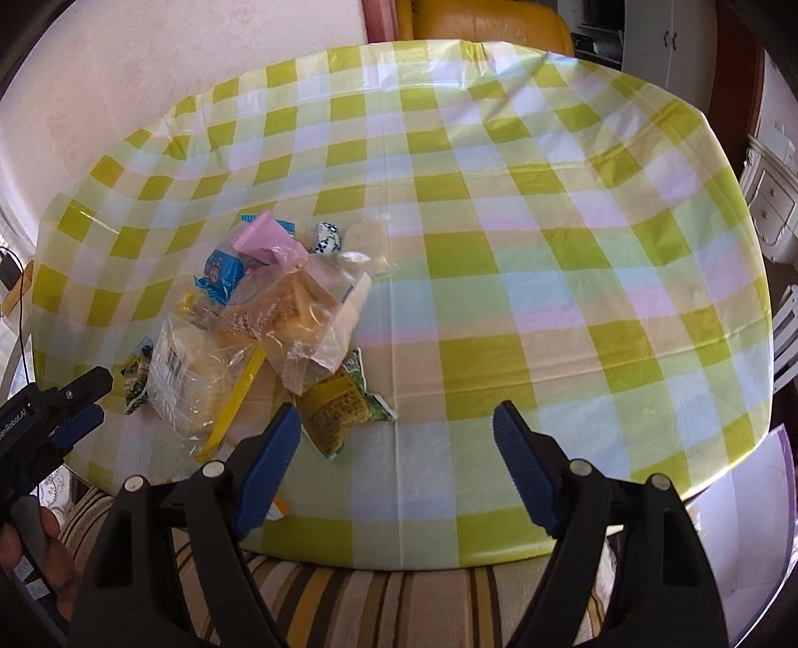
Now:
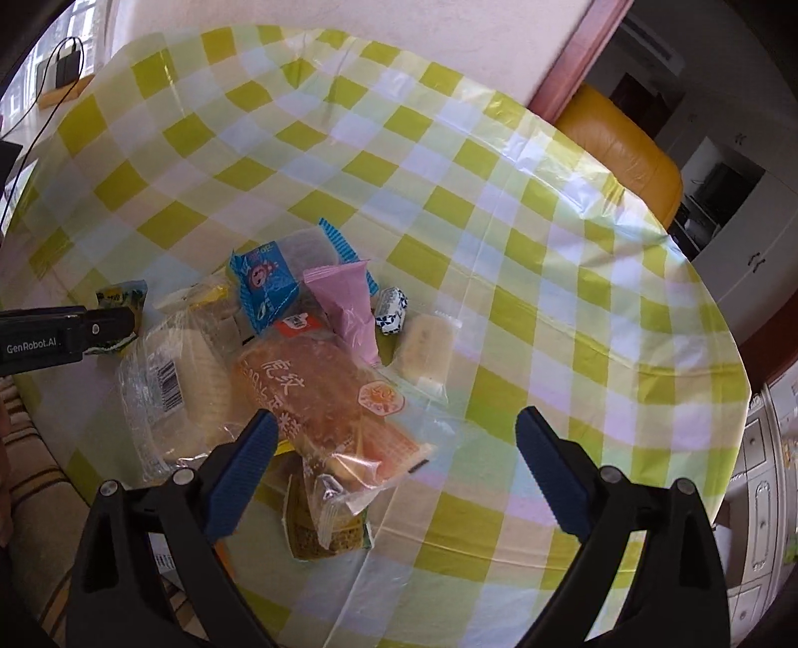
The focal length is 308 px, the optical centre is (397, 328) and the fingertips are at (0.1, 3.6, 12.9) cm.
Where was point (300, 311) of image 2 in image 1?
[246, 271]
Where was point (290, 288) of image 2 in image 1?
[234, 264]
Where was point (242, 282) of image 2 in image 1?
[207, 288]
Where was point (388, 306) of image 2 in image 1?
[317, 236]
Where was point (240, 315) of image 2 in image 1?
[216, 308]
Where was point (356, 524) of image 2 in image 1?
[348, 387]
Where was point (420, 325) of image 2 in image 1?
[352, 233]
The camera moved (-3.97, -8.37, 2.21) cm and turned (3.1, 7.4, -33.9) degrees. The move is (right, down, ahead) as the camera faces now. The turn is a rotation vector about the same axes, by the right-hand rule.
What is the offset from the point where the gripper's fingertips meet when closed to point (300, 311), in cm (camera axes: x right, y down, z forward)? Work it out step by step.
In image 1: (246, 271)
Lens distortion: too large to triangulate
Estimated depth: about 17.7 cm
Right of the camera: about -5.8 cm
Down from the camera: about -1.0 cm
Offset = (right, down, depth) - fingertips = (-5.8, -1.0, 17.7) - (0.1, 3.6, 12.9) = (-5.9, -4.6, 4.8) cm
Between the fingers? no
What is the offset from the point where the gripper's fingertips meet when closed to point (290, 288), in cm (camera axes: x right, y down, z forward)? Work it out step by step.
In image 1: (234, 264)
Lens distortion: too large to triangulate
Estimated depth: about 17.5 cm
Right of the camera: about -6.4 cm
Down from the camera: about -2.4 cm
Offset = (right, down, depth) - fingertips = (-6.4, -2.4, 17.5) - (0.1, 3.6, 12.9) = (-6.5, -6.0, 4.6) cm
Between the fingers? no
